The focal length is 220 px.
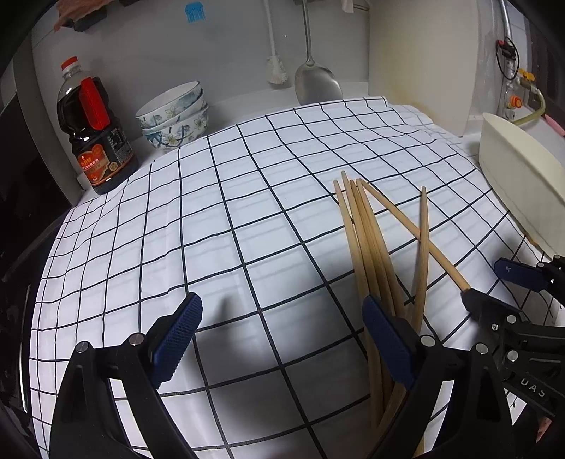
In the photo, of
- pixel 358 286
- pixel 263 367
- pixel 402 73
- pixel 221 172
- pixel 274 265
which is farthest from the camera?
pixel 402 73

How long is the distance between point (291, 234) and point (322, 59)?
0.446 metres

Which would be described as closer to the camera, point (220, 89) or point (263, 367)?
point (263, 367)

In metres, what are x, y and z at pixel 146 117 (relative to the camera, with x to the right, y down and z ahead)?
(-0.197, -0.172, 0.232)

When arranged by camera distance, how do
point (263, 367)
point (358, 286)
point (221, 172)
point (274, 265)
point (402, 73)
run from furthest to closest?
point (402, 73)
point (221, 172)
point (274, 265)
point (358, 286)
point (263, 367)

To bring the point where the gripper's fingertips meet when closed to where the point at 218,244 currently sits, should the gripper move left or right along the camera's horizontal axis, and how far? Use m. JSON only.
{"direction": "left", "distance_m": 0.053}

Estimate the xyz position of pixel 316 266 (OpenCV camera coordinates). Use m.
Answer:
(0.024, 0.021, 0.153)

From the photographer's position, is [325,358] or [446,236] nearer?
[325,358]

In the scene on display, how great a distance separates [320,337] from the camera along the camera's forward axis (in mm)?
120

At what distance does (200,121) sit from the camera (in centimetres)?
28.6

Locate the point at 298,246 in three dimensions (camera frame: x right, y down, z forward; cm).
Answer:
(1.3, 0.8, 16.6)

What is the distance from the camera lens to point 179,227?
0.193 metres

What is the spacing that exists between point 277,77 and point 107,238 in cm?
40.9

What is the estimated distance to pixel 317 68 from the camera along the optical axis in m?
0.313

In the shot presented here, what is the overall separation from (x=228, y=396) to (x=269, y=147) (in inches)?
10.81

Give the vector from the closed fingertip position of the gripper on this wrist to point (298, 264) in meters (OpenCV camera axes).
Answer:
(0.012, -0.014, 0.025)

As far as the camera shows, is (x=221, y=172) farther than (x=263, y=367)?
Yes

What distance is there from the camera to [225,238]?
17.9 centimetres

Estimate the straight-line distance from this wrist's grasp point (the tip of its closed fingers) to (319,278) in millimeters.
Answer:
31

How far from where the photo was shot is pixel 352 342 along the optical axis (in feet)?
0.376

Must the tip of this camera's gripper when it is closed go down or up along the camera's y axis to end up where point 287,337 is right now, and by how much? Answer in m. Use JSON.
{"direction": "down", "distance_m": 0.027}

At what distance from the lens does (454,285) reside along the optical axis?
0.407ft

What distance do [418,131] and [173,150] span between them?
397mm

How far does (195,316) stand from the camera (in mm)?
101

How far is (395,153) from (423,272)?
0.177 meters

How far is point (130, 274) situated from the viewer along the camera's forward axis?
164mm

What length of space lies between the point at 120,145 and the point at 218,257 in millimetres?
288
